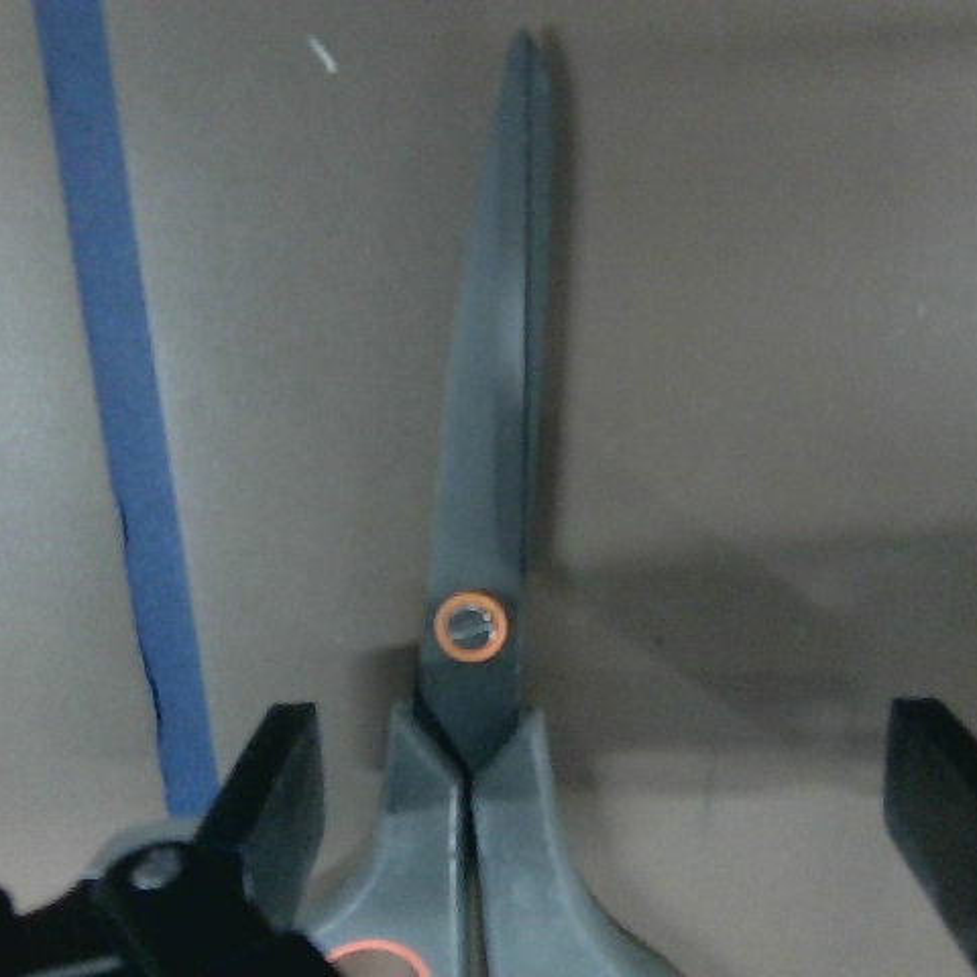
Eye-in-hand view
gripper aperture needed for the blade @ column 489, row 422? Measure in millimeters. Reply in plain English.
13 millimetres, roughly.
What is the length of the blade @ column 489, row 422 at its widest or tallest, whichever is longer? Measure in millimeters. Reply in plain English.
105 millimetres or so.
